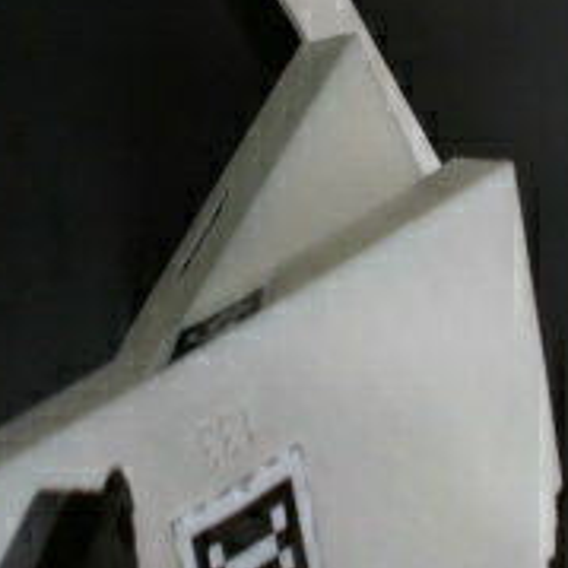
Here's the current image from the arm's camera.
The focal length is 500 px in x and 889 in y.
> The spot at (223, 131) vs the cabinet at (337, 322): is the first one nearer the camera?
no
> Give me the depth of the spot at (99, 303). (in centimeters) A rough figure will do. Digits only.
26
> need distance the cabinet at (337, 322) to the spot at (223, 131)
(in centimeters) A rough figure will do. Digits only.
17
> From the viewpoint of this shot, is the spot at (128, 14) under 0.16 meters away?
no
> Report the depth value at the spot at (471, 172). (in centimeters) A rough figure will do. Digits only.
10
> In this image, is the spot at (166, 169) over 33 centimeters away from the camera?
no
